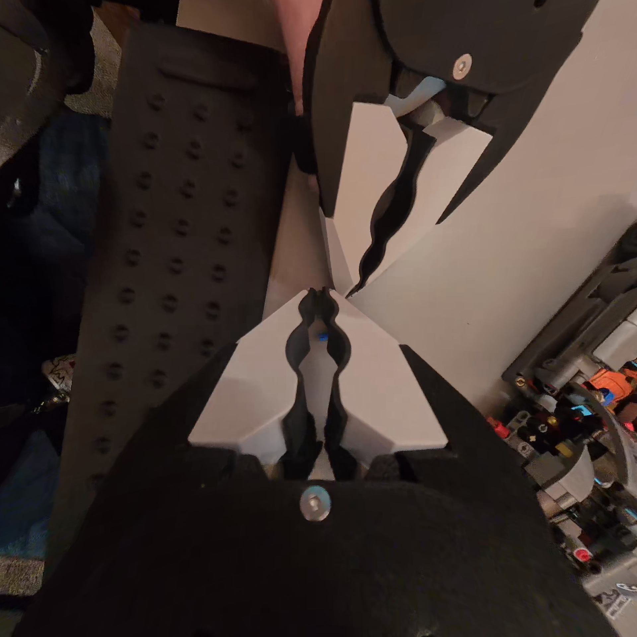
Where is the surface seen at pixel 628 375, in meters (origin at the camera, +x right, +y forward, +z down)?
(0.194, 0.168, 0.036)

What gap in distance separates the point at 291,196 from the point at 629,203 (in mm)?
232

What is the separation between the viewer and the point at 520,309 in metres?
0.183

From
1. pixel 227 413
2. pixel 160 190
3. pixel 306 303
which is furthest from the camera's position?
pixel 160 190

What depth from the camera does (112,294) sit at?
149 millimetres

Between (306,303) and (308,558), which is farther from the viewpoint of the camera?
(306,303)

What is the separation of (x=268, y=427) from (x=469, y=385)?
166 millimetres

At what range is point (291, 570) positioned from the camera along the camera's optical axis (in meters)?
0.042

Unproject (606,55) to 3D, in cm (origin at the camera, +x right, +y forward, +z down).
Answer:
(19.3, 17.9, -17.7)

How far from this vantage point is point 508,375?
0.180 meters

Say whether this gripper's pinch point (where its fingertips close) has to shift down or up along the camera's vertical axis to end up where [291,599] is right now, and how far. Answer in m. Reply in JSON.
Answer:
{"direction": "down", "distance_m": 0.056}

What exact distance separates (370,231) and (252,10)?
6.72 inches

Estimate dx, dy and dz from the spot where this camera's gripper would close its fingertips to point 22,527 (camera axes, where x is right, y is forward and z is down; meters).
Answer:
(-0.280, 0.100, 0.212)

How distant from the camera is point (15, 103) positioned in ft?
0.254

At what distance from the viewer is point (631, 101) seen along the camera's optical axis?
0.594 ft

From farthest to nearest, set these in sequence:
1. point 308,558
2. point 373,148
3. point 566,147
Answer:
point 566,147, point 373,148, point 308,558

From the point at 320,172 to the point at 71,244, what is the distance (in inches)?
10.52

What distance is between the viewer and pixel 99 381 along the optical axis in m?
0.151

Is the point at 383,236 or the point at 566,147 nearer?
the point at 383,236

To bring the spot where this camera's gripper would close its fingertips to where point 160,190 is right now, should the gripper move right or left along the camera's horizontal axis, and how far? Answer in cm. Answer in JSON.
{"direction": "left", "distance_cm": 8.9}

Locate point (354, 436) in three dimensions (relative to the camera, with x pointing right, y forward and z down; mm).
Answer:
(9, 70, 31)

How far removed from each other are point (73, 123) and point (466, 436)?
0.390 metres

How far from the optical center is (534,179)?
7.10 inches

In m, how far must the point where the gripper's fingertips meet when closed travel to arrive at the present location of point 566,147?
0.197

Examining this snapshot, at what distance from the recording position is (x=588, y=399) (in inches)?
5.50

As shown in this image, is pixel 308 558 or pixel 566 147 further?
pixel 566 147

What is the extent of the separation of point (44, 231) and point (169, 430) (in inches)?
11.28
